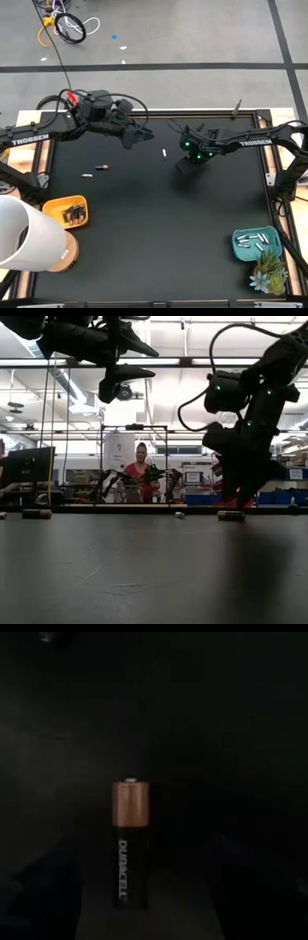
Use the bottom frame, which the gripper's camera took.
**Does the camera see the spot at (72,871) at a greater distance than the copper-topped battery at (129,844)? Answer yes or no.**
No.

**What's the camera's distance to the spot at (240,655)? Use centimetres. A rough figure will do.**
13 cm.

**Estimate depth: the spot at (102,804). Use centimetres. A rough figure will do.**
14 cm.

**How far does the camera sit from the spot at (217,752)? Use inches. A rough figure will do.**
5 in.

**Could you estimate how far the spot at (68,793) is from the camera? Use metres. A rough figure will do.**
0.14 m.

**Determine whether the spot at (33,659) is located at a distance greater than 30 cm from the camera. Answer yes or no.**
No.

